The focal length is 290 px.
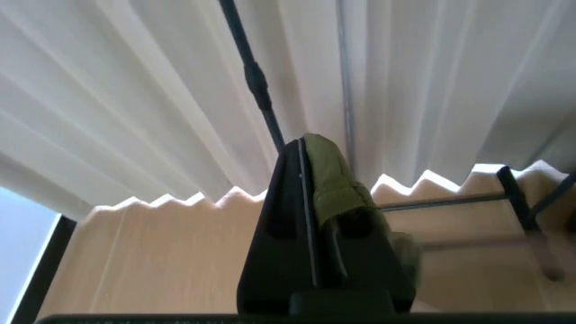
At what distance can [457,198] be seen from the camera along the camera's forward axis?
3.734 feet

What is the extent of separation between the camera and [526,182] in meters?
1.109

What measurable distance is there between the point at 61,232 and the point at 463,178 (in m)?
1.867

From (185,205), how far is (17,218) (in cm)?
71.3

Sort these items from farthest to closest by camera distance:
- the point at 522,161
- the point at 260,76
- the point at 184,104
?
1. the point at 522,161
2. the point at 184,104
3. the point at 260,76

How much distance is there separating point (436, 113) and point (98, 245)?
5.184ft

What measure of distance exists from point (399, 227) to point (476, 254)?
0.874ft

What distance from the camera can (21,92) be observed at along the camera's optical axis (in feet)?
2.614

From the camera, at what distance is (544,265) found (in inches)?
37.72

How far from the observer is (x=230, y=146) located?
1.013 meters

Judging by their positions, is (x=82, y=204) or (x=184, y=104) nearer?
(x=184, y=104)

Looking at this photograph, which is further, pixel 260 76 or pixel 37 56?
pixel 37 56

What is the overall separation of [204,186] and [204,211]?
0.187 m

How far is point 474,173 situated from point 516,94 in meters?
0.453

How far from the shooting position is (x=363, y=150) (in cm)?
100.4

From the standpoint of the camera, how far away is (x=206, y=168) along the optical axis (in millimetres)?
1174

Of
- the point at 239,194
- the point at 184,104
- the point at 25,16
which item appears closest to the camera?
the point at 25,16

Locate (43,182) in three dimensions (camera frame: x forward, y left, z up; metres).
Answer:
(1.267, 1.064, -0.098)

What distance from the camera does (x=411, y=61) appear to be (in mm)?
715

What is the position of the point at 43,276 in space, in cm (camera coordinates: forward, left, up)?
(134.5, 113.1, -54.5)

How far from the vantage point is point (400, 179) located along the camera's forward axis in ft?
3.842

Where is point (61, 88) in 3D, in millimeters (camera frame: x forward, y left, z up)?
(785, 609, 193)

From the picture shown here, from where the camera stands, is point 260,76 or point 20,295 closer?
point 260,76
